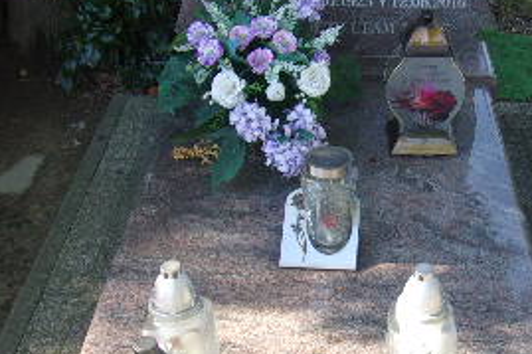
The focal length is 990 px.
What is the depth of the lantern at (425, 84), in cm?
223.2
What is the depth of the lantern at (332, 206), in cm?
188.6
